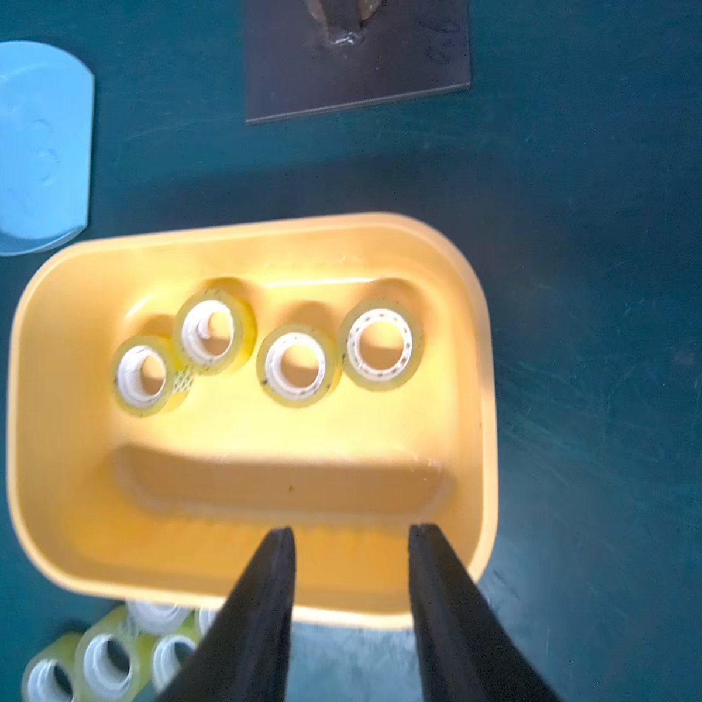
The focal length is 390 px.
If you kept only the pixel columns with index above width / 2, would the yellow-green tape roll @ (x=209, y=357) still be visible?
no
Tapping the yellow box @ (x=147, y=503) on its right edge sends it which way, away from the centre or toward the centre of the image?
away from the centre
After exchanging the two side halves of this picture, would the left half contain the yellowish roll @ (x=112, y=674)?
no
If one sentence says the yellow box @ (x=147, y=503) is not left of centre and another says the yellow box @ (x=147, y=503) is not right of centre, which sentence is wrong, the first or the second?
the first
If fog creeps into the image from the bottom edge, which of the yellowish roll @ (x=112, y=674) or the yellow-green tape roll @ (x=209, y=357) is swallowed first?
the yellowish roll
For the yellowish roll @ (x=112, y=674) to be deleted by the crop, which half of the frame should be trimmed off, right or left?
left
